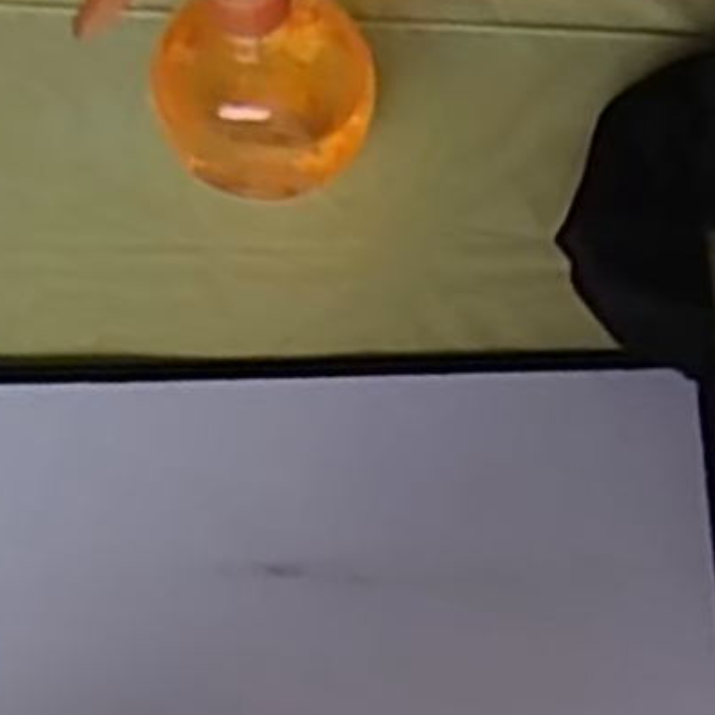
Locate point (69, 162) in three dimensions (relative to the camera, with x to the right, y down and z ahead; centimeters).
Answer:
(-12.3, -8.4, 63.4)

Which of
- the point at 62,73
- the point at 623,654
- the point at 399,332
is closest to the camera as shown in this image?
the point at 623,654

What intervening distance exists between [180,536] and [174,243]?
0.432ft

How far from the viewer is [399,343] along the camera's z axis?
0.591 meters

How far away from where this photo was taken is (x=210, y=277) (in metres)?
0.606

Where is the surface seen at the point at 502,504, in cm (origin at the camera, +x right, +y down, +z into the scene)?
(5.6, 5.7, 55.3)

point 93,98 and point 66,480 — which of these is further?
point 93,98

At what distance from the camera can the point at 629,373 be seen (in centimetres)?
57.1

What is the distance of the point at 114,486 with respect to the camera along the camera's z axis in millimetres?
558

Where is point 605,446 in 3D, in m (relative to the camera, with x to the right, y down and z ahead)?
(0.098, 0.035, 0.560)

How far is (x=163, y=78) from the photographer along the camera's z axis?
0.580 meters

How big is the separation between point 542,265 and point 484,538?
0.405 feet

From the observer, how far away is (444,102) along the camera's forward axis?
25.15 inches

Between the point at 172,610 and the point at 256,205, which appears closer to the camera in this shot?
the point at 172,610

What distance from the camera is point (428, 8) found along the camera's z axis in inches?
26.03

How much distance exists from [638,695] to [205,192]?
10.72 inches

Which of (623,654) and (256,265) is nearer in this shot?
(623,654)

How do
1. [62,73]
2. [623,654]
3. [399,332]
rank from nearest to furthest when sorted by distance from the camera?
[623,654] → [399,332] → [62,73]

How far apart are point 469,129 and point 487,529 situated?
18.6 centimetres

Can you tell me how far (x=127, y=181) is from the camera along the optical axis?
62.7cm

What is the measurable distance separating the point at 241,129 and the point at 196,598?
0.182m

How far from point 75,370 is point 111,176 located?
93mm

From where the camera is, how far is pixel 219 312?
0.599m
